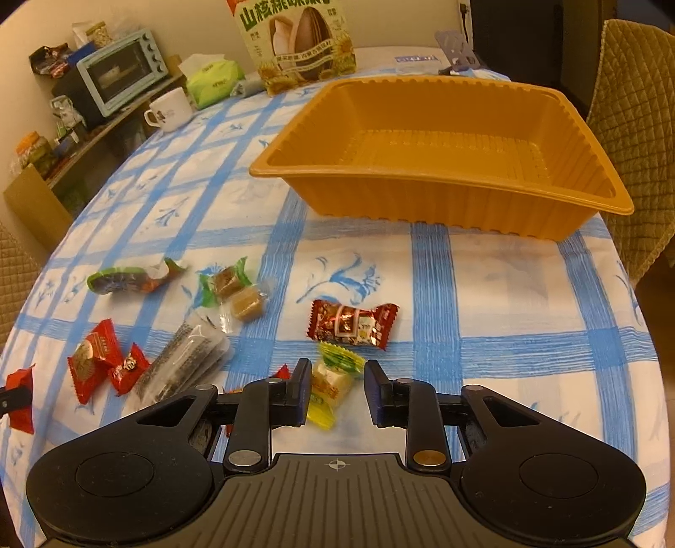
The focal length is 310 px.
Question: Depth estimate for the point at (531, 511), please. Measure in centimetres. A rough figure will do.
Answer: 4 cm.

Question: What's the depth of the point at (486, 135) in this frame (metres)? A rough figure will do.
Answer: 0.30 m.

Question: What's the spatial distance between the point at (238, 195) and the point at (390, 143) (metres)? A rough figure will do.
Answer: 0.18 m.

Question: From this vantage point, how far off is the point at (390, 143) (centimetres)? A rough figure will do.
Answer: 32 cm.

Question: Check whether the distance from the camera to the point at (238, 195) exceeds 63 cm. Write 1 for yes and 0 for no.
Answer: 0

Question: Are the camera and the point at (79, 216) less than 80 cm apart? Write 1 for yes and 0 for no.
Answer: 1

